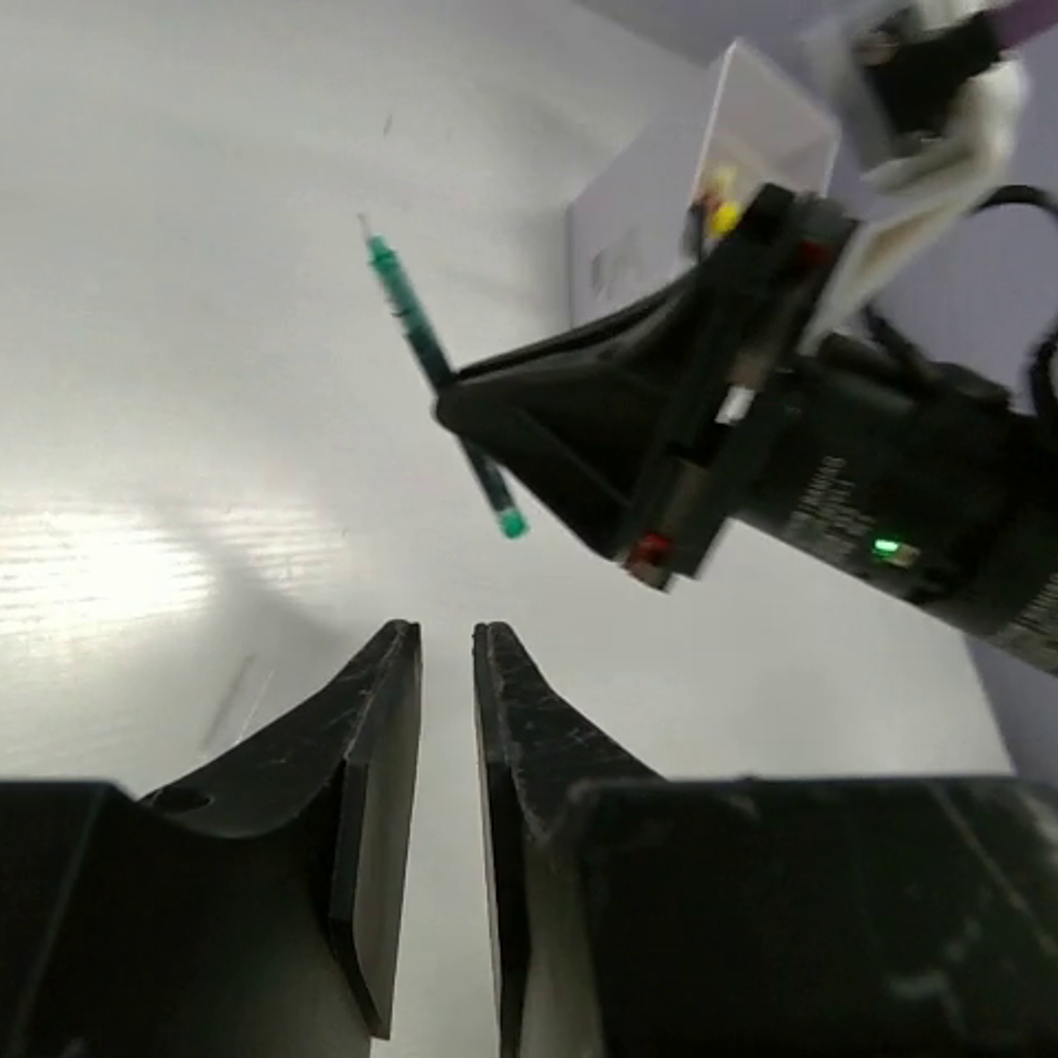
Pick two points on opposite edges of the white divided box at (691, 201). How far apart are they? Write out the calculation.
True size: about 18.0 cm
Edge pixels: (570, 319), (803, 93)
Apparent size = sqrt((803 - 570)^2 + (319 - 93)^2) = 325 px
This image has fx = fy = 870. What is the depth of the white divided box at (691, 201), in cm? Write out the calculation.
Distance = focal length * true size / apparent size = 870 * 18.0 / 325 = 48.2 cm
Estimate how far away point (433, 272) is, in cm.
45.0
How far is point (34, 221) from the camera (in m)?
0.325
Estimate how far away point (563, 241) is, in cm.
53.2
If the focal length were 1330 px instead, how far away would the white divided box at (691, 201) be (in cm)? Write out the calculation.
Distance = focal length * true size / apparent size = 1330 * 18.0 / 325 = 73.7 cm
